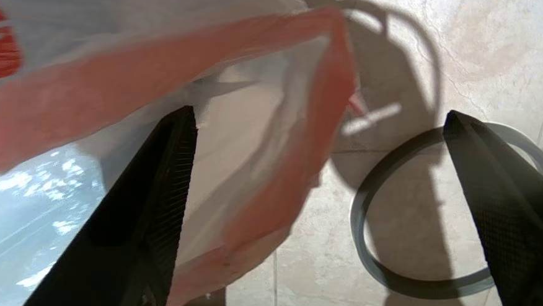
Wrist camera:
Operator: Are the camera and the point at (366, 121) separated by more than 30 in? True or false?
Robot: false
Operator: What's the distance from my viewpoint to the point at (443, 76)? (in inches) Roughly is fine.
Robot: I'd estimate 16 in.
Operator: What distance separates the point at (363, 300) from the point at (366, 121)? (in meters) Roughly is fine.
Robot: Just about 0.28 m.
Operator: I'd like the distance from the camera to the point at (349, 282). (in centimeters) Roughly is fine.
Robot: The point at (349, 282) sits about 55 cm away.
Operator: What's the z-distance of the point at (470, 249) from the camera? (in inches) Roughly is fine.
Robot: I'd estimate 20 in.
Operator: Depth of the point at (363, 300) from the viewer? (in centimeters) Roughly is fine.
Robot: The point at (363, 300) sits about 57 cm away.
